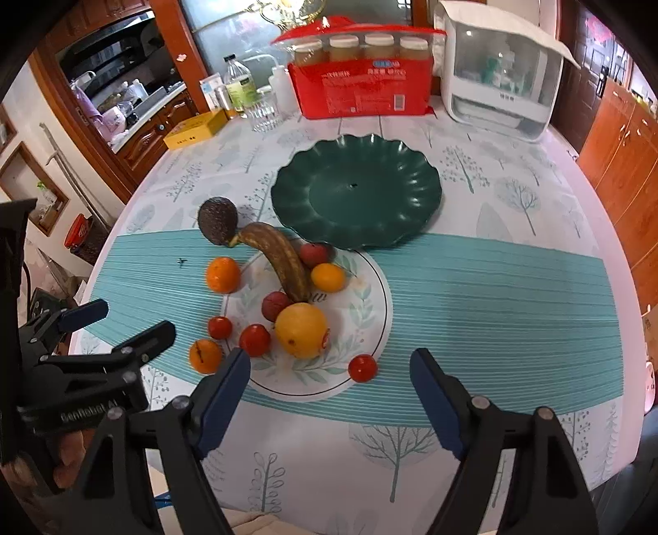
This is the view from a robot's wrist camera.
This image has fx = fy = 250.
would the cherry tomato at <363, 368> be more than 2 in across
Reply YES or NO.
NO.
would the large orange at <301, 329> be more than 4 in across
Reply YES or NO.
NO.
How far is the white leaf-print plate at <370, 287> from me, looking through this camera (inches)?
Approximately 11.1 in.
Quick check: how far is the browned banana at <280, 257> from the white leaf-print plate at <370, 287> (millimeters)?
Approximately 108 mm.
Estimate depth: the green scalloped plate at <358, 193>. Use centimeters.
Approximately 34.3 cm.
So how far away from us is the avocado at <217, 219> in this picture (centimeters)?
Approximately 30.6 cm.
